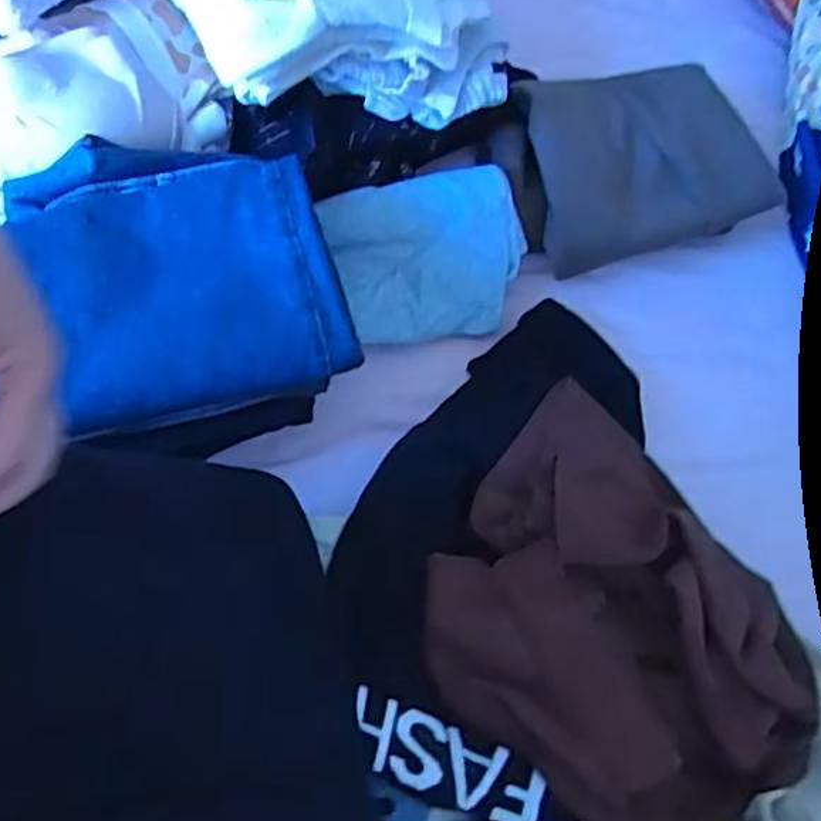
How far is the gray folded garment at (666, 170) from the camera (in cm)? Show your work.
Endpoints: (540, 246), (779, 179)
Actual span ≈ 25.0 cm
Span in the image = √((779 − 540)² + (246 − 179)²) = 248 px
Focal length ≈ 790 px
Distance from the camera = focal length × actual span ÷ span in the image = 790 × 25.0 ÷ 248 = 79.6 cm
